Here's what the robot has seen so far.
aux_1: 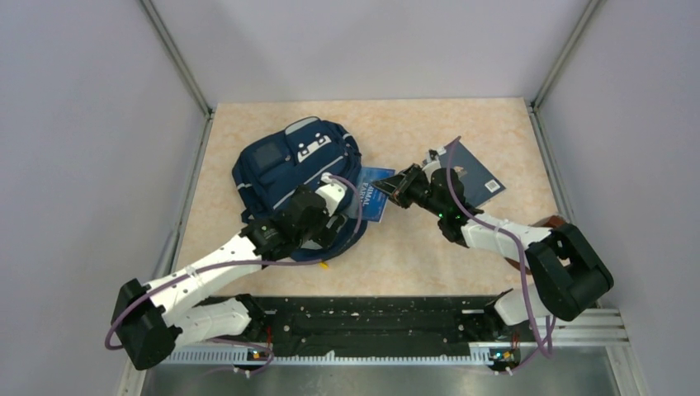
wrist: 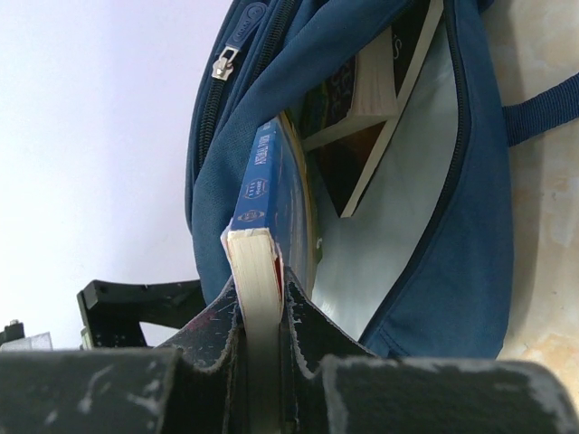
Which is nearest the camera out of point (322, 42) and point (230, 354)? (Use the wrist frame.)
point (230, 354)
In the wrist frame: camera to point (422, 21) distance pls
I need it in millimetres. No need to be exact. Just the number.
233
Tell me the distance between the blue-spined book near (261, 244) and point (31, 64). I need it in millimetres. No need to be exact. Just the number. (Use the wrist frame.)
708
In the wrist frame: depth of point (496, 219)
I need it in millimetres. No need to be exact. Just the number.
217
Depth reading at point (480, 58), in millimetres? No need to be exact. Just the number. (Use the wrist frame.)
215
